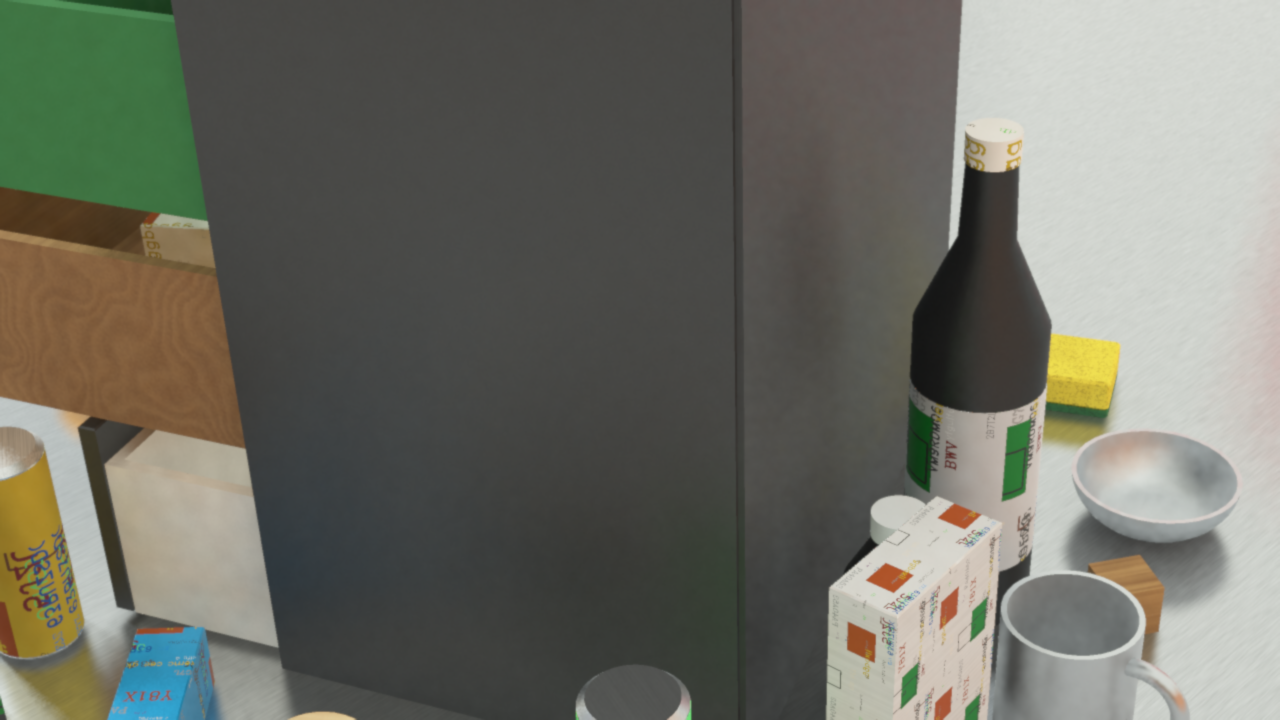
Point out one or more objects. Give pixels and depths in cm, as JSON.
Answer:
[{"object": "bottle", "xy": [982, 359], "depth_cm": 104.2}]

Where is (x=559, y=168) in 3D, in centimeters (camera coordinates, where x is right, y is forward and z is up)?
(-3.6, 88.1, 8.7)

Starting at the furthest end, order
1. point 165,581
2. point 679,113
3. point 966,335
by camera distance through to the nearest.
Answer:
point 165,581 > point 966,335 > point 679,113

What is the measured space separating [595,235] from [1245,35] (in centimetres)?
119.5

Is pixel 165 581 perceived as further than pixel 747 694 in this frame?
Yes

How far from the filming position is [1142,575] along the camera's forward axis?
1.12m

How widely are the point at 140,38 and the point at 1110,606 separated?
58.6cm

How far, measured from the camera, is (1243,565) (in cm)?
118.0

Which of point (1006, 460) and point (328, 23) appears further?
point (1006, 460)

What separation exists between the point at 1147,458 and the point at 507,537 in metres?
0.47

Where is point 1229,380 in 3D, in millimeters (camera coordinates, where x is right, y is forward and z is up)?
(411, 1359, -14)

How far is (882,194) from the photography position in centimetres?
110.0

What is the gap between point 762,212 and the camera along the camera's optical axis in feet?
2.91

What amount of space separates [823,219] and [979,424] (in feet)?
0.52

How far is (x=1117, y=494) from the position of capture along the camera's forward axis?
1.24 m

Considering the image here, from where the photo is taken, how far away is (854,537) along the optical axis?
1181 millimetres

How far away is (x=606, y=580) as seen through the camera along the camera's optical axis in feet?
3.27

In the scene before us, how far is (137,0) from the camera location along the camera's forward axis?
1127 millimetres
